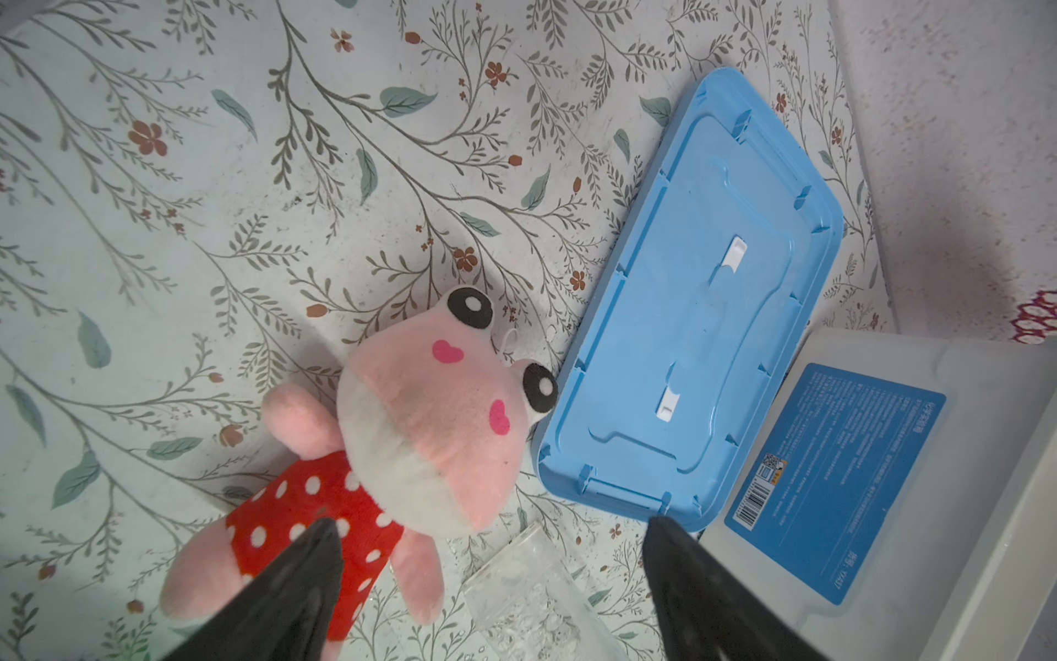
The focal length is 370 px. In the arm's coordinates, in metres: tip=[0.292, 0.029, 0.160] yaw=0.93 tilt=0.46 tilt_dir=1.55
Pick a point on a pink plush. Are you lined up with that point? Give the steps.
Pink plush: pixel (405, 469)
Going straight down, the gripper lands at: (427, 414)
Gap right in the image ~ -0.010 m
Gap up in the image ~ -0.025 m
Image right, in the arm's axes = (cos(yaw), sin(yaw)) = (cos(0.93), sin(0.93)) = (0.598, 0.802)
Image up, in the arm's axes = (-sin(yaw), cos(yaw)) = (-0.802, 0.598)
Move = gap right * image right + gap up * image up = -0.010 * (0.598, 0.802) + (-0.025) * (-0.802, 0.598) = (0.014, -0.023) m
Target = tip + move = (0.292, 0.029) + (0.014, -0.023) = (0.306, 0.006) m
Length of the move = sqrt(0.014**2 + (-0.023)**2) = 0.027 m
Lined up (within 0.02 m)? 0.027 >= 0.02, so no
